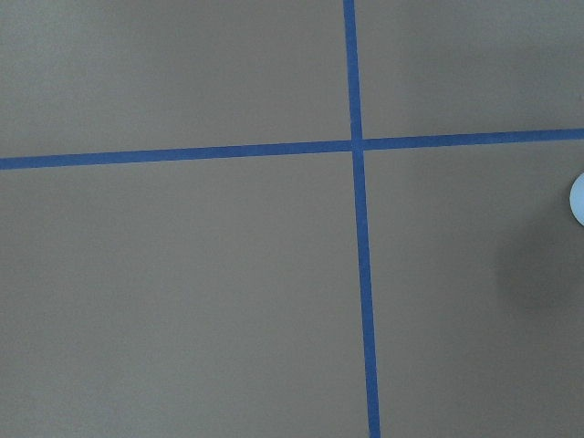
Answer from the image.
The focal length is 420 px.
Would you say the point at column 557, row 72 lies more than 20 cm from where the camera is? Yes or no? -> yes
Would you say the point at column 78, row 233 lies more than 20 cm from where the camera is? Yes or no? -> yes
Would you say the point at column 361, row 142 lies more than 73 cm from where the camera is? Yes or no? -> no
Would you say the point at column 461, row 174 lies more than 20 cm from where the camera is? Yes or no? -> yes
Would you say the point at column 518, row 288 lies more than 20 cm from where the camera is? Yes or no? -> yes
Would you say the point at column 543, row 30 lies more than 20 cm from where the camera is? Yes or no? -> yes
